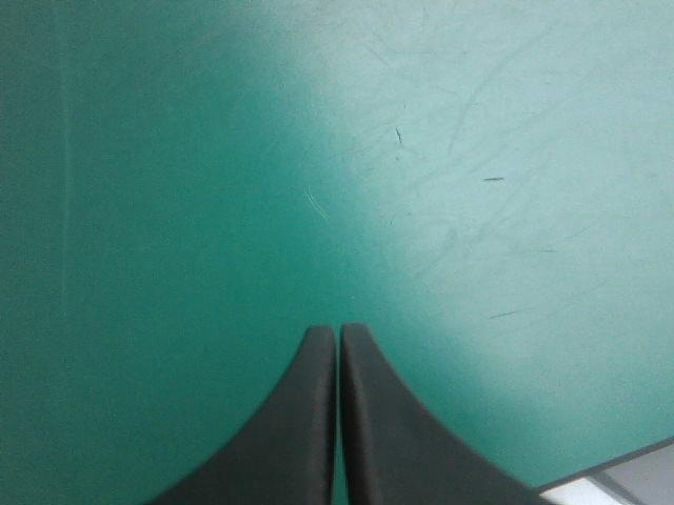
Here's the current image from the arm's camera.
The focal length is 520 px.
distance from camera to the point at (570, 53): 25.3 cm
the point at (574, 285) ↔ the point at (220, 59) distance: 21.1 cm
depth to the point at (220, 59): 28.4 cm
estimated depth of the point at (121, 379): 25.3 cm
